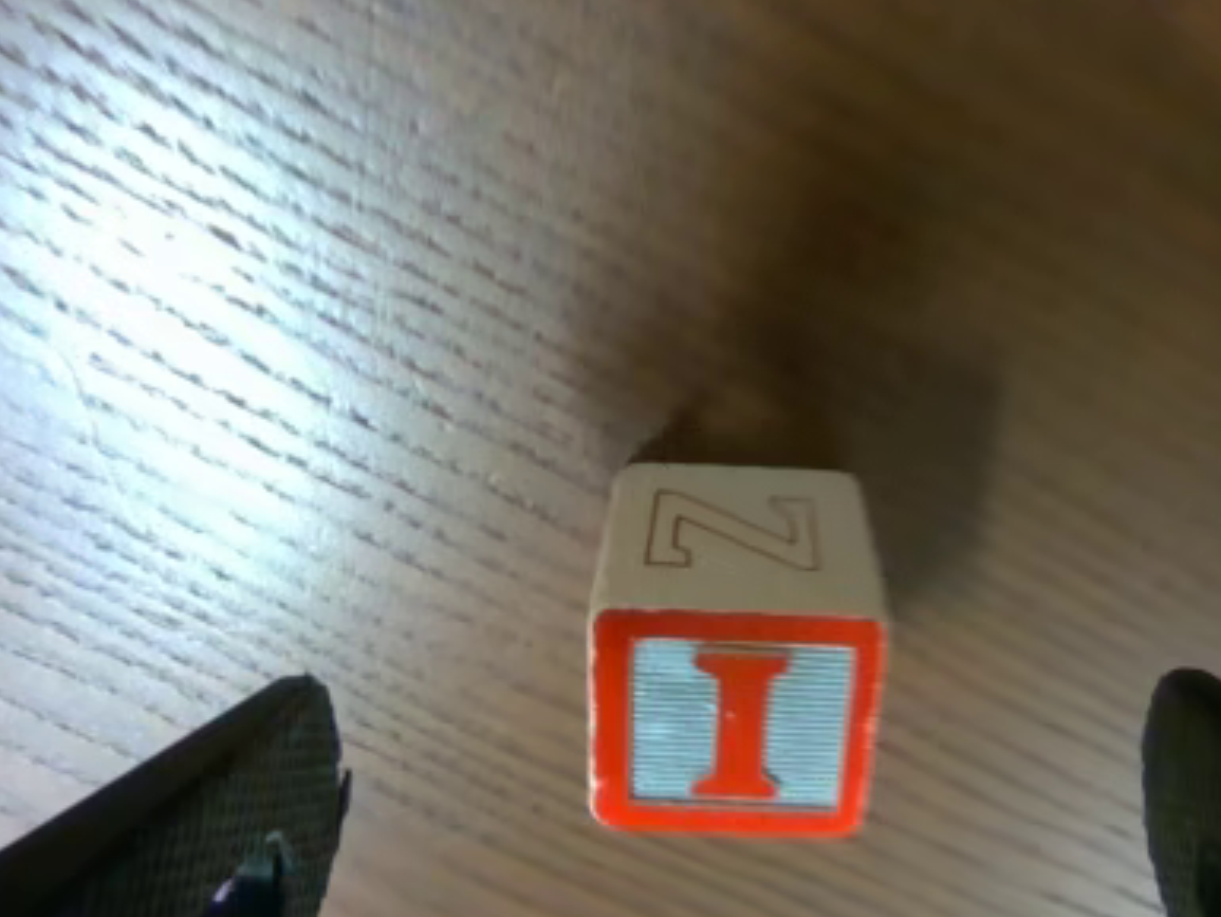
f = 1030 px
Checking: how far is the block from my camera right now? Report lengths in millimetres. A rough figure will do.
About 107 millimeters.
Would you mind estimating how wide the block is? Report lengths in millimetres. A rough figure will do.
About 29 millimeters.
